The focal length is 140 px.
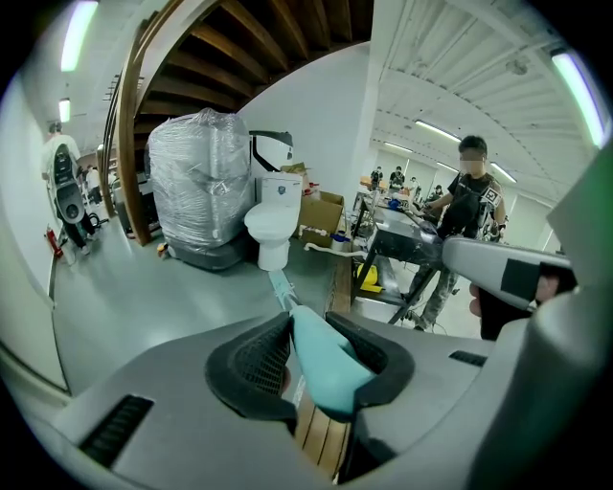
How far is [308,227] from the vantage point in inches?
62.84

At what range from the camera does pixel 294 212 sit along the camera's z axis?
45.94 inches

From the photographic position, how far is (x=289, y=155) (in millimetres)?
1515

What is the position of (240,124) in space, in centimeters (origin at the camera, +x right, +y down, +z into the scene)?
(-47.1, -85.2, 83.1)

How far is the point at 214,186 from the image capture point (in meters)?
0.798

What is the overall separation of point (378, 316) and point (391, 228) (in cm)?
91.6

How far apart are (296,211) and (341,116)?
1429 mm

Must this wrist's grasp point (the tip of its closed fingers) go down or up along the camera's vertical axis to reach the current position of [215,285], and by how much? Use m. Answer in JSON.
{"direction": "down", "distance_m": 0.278}

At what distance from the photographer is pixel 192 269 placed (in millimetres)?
1062

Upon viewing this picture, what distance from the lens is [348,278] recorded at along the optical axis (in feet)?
4.133

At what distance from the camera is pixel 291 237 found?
1720mm

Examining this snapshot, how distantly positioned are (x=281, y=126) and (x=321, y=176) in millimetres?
870

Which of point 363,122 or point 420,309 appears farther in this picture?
point 363,122

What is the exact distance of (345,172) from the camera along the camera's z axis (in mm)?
1767

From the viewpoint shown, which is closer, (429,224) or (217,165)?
(217,165)

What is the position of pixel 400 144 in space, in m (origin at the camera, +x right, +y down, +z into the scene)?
(3.927, -4.053, 4.738)

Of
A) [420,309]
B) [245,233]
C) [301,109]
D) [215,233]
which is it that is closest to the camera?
[215,233]

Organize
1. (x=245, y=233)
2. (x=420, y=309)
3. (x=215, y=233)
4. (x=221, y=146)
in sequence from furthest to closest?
(x=420, y=309), (x=245, y=233), (x=215, y=233), (x=221, y=146)

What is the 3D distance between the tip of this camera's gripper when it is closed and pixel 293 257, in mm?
1315

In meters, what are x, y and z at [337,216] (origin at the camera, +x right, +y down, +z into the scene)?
(0.327, -0.267, 1.480)

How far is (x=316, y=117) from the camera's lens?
1.494 meters

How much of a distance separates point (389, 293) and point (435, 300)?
51.8 centimetres

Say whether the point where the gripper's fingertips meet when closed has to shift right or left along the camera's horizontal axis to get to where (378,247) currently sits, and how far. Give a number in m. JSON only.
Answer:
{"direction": "right", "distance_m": 0.420}

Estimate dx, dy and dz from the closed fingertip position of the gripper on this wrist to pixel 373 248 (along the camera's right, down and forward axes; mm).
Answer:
(392, -18, 714)

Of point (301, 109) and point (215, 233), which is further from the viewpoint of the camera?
point (301, 109)

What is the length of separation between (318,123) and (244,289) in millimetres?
2016

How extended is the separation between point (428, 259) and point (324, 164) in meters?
1.604
